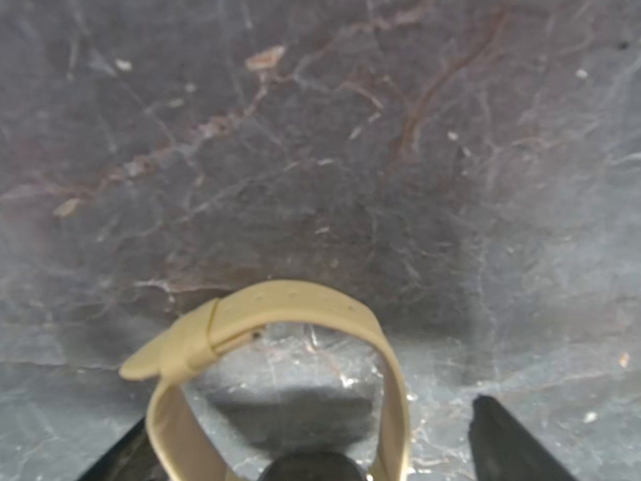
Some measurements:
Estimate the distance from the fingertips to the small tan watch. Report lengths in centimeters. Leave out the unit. 4.1
